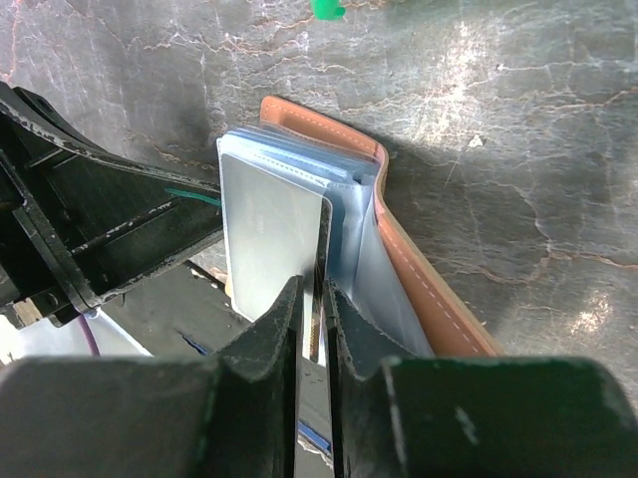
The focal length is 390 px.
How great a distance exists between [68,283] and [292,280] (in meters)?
0.094

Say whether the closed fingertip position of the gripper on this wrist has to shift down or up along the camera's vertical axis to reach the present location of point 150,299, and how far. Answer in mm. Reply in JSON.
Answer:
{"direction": "down", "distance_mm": 26}

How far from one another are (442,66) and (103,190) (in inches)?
5.62

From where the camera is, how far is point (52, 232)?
0.154 m

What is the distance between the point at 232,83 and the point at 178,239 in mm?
74

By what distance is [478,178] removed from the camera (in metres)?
0.128

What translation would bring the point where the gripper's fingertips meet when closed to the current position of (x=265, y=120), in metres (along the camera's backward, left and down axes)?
(-0.021, 0.020, -0.070)

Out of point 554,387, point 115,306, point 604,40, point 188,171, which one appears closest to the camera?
point 554,387

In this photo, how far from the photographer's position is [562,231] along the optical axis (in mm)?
119

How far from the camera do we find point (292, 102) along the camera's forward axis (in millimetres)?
160

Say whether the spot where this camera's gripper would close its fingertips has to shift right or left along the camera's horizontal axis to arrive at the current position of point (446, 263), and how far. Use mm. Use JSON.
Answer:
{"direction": "right", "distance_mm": 50}

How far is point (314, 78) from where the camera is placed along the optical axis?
150 millimetres

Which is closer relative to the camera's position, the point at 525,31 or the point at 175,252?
the point at 525,31

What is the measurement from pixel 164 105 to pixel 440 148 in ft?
0.496

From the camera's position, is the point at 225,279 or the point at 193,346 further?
the point at 193,346

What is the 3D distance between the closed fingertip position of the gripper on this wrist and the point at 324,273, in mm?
10

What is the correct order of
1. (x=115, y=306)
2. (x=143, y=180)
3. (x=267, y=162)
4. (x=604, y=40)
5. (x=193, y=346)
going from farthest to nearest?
(x=115, y=306)
(x=193, y=346)
(x=143, y=180)
(x=267, y=162)
(x=604, y=40)

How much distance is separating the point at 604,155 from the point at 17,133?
0.209 m

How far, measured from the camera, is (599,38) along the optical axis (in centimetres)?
9.9

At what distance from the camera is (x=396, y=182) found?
146 mm

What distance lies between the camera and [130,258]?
0.171 metres

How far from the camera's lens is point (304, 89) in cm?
15.5

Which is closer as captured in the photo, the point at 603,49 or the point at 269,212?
the point at 603,49

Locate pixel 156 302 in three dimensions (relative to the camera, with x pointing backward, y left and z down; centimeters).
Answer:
(-28.8, 11.9, 4.6)

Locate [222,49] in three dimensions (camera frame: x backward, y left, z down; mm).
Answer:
(-172, 42, -85)

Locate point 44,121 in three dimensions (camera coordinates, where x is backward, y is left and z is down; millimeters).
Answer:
(-162, 114, -50)

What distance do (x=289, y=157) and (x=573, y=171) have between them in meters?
0.087
